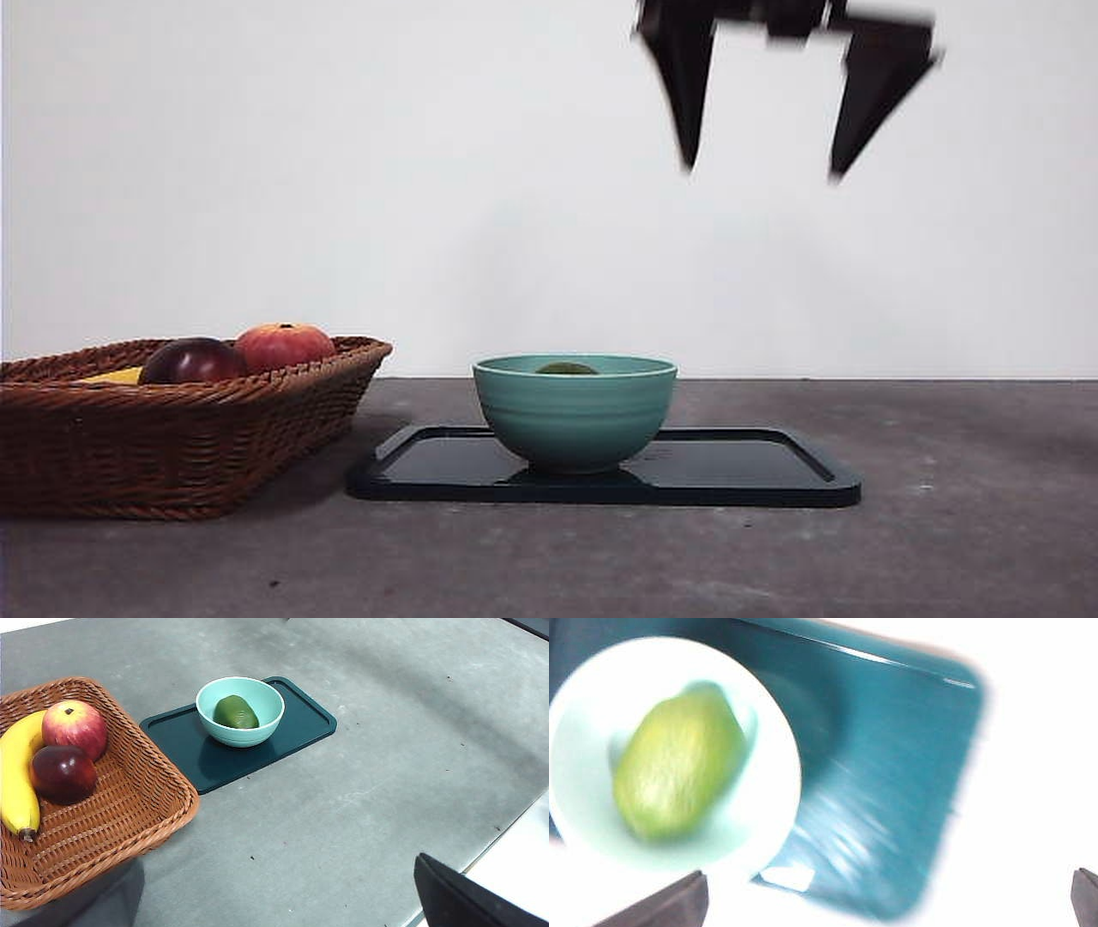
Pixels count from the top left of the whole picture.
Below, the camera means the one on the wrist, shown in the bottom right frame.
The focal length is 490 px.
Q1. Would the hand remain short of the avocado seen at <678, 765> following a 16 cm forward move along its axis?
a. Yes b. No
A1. b. No

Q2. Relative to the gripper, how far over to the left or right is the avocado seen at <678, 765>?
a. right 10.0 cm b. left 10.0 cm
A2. b. left 10.0 cm

